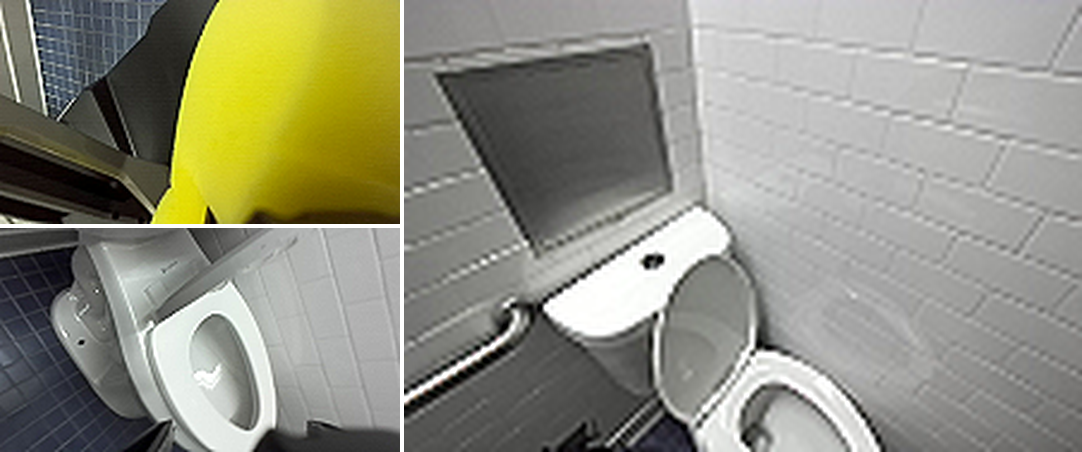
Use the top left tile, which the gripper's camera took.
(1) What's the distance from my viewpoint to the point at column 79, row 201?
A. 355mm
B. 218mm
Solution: B
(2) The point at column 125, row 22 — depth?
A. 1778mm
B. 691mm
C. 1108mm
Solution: B
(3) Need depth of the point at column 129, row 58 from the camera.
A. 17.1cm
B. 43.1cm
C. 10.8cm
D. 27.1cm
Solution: B
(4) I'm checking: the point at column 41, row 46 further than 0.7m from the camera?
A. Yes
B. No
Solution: A
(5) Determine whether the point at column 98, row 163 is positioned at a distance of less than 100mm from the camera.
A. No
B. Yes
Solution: A
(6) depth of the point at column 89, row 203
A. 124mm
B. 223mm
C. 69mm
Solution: B
